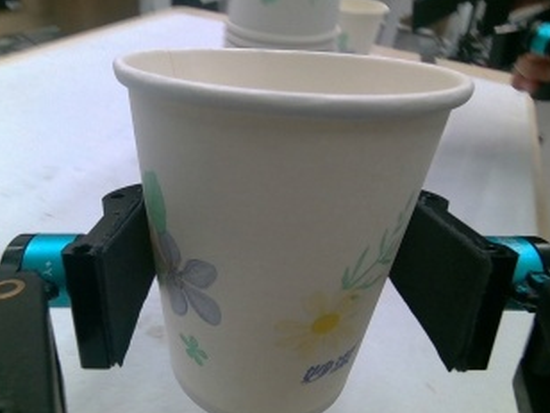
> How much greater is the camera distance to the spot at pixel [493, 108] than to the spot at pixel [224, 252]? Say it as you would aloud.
Thirty-six centimetres.
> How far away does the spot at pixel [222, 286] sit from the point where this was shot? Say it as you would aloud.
Seven centimetres.
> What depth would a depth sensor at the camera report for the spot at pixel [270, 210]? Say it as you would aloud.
Six centimetres.
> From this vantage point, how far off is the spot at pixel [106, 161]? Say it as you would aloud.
Twenty-seven centimetres.
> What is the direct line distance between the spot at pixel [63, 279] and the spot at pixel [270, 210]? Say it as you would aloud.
Four centimetres.
